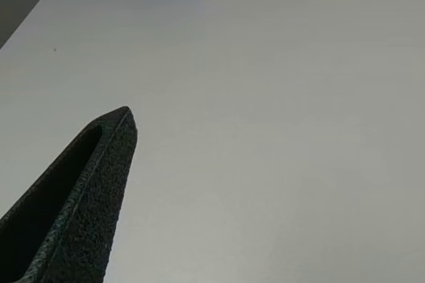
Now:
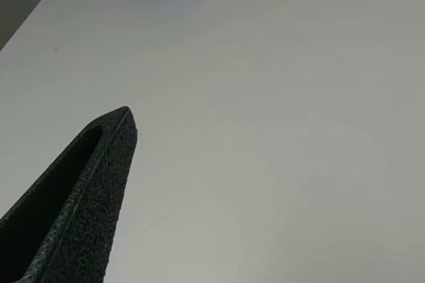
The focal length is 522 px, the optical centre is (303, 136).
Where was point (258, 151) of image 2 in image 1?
[257, 152]
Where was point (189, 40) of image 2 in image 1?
[188, 40]
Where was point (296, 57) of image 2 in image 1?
[295, 57]
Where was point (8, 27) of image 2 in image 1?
[7, 27]
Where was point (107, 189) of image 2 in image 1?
on the gripper
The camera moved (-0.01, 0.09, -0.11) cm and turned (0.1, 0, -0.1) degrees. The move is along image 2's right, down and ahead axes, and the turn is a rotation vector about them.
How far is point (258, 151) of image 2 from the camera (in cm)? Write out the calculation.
Same point in image 1: (257, 152)
Lens distortion: small
With the camera's turn undone = (257, 152) rotated by (-0.1, 0, 0.1) degrees = (257, 153)
Disparity in y = 153 - 151 = 2 px, too small to triangulate
Depth by eye ≈ 31.6 cm
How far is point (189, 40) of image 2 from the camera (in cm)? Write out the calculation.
Same point in image 1: (188, 40)
Lens distortion: small
With the camera's turn undone = (188, 40) rotated by (-0.1, 0, 0.1) degrees = (188, 41)
Disparity in x = 188 - 189 = -1 px, too small to triangulate
Depth by eye ≈ 42.9 cm
